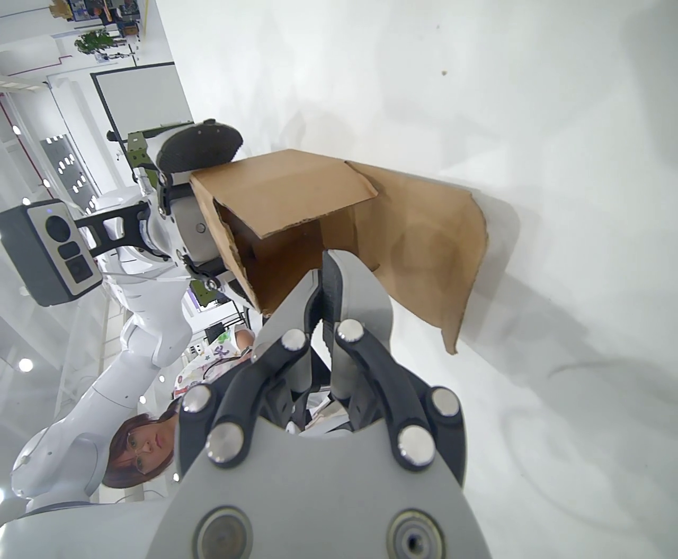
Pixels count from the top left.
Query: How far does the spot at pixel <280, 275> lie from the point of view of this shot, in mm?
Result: Roughly 183 mm
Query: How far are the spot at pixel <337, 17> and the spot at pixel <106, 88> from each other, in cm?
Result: Roughly 164.3 cm
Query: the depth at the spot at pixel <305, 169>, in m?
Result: Roughly 0.147 m
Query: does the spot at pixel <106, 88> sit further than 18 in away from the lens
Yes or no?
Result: Yes
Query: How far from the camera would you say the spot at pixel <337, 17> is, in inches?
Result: Roughly 4.4 in
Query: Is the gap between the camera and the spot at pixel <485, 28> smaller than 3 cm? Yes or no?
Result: No
